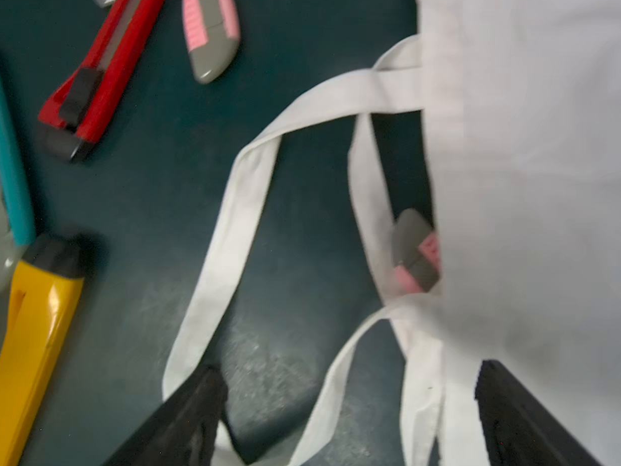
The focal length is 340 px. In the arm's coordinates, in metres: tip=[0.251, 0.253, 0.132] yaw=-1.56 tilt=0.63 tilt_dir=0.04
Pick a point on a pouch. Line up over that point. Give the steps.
Pouch: at (608, 157)
Spot straight below the gripper: (348, 316)
Gap right in the image ≈ 0.138 m
Gap up in the image ≈ 0.084 m
Image right, in the arm's axes = (cos(yaw), sin(yaw)) = (cos(-1.56), sin(-1.56)) = (0.011, -1.000)
Image up, in the arm's axes = (-sin(yaw), cos(yaw)) = (1.000, 0.011)
Move = gap right × image right + gap up × image up = 0.138 × (0.011, -1.000) + 0.084 × (1.000, 0.011) = (0.086, -0.137) m
New position = tip + move = (0.251, 0.253) + (0.086, -0.137) = (0.337, 0.116) m
Distance to move = √(0.086² + (-0.137)²) = 0.162 m
Lined up before the move (within 0.02 m)? 0.162 ≥ 0.02, so no
